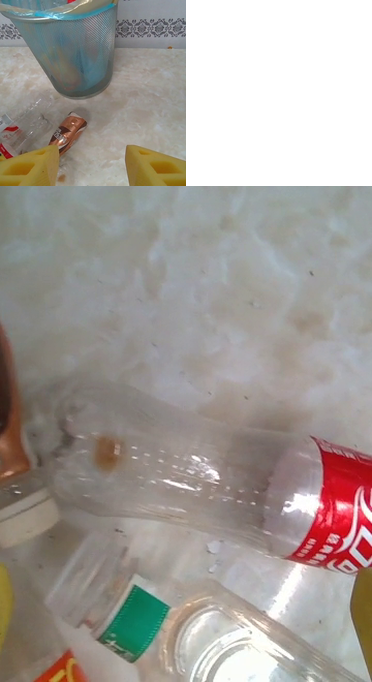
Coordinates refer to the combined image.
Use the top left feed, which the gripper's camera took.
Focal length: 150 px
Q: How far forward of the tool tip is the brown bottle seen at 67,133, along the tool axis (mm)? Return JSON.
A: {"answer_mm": 219}
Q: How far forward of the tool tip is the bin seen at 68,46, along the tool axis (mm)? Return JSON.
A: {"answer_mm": 248}
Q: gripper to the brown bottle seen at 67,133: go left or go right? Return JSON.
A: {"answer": "left"}
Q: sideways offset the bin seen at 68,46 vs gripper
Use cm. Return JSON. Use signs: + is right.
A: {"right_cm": -4.5}
